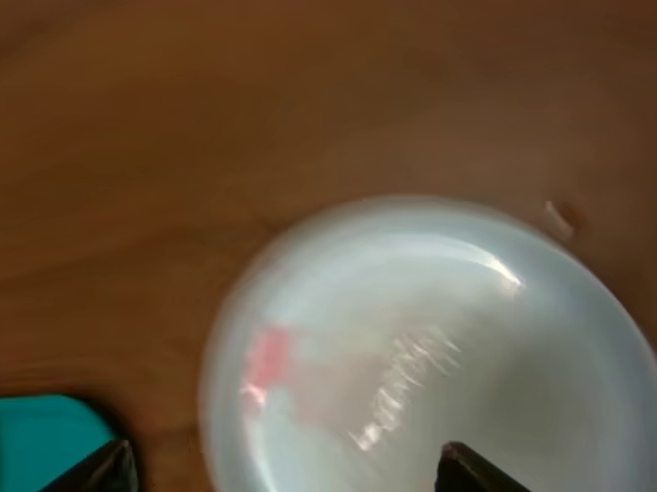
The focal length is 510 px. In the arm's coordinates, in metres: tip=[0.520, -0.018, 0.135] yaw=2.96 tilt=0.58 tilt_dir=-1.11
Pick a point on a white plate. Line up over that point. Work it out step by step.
White plate: at (418, 332)
Going straight down, the gripper lands at: (400, 368)
Gap right in the picture ~ 0.008 m
Gap up in the picture ~ 0.016 m
Picture right, in the arm's axes = (cos(yaw), sin(yaw)) = (cos(2.96), sin(2.96)) = (-0.984, 0.181)
Picture up, in the arm's axes = (-sin(yaw), cos(yaw)) = (-0.181, -0.984)
Move = gap right * picture right + gap up * picture up = 0.008 * (-0.984, 0.181) + 0.016 * (-0.181, -0.984) = (-0.011, -0.014) m
New position = tip + move = (0.520, -0.018) + (-0.011, -0.014) = (0.509, -0.032) m
Distance to move = sqrt((-0.011)**2 + (-0.014)**2) = 0.018 m
Lined up to begin with (within 0.02 m)? 0.018 < 0.02, so yes
